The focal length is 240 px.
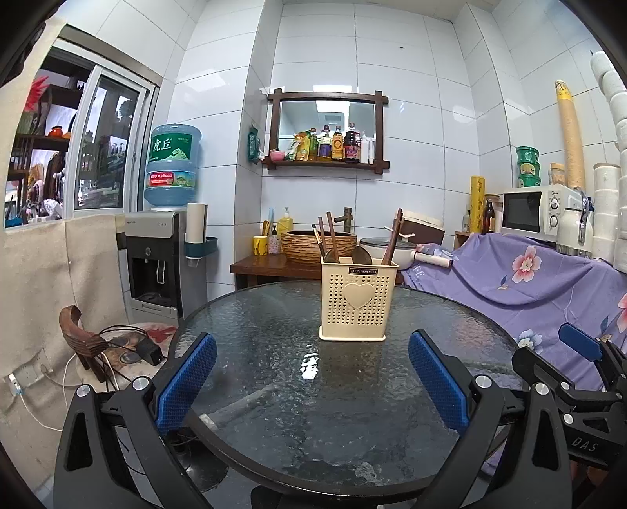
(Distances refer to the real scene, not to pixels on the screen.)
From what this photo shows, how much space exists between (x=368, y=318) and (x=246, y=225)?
0.994 meters

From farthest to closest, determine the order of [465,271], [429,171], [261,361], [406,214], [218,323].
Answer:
[429,171], [406,214], [465,271], [218,323], [261,361]

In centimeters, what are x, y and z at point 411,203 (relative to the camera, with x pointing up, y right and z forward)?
(37.6, 61.7, 139.7)

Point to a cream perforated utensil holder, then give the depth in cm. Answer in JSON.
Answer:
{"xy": [357, 298], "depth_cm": 43.4}

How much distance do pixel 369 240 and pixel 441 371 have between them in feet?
3.688

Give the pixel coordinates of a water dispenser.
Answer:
[165,235]

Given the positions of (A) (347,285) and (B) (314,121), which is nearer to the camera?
(A) (347,285)

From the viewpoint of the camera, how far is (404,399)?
28.1 cm

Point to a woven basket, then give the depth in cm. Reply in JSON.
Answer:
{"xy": [299, 248], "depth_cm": 108.9}

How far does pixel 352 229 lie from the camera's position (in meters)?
1.459

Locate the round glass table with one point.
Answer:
(298,392)

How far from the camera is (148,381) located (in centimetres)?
6.6

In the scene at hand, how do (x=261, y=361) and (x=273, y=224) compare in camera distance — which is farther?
(x=273, y=224)

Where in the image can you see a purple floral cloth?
[529,290]

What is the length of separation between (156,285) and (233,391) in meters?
0.881

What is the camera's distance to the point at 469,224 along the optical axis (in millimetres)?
1261

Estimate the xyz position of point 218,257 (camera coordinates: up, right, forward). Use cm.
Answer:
(3.0, -47.9, 114.5)

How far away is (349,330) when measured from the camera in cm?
45.1

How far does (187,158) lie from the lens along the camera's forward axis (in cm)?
90.0

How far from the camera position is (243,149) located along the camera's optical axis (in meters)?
1.103

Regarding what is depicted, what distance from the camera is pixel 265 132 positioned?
4.486 ft

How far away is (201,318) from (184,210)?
59.5cm
